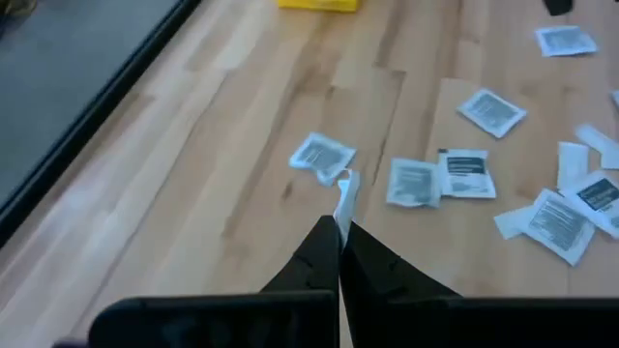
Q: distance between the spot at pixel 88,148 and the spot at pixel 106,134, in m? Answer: ~0.027 meters
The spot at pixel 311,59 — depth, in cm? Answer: About 42.4 centimeters.
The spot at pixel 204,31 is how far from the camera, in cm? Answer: Looks like 48.3 centimeters.
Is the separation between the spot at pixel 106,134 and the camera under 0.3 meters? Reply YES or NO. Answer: NO.
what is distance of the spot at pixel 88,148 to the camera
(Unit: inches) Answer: That's 15.4 inches.
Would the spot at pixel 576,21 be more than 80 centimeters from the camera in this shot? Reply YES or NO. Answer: NO.
